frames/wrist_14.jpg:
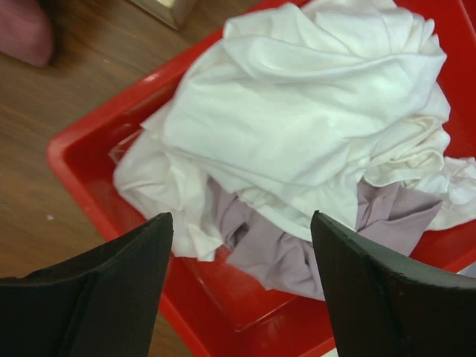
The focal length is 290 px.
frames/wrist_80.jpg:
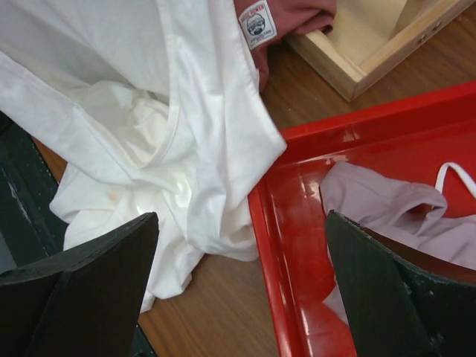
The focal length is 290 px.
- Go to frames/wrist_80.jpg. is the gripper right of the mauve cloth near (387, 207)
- no
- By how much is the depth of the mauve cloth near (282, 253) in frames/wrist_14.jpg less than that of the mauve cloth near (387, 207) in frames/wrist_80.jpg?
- 6.2 cm
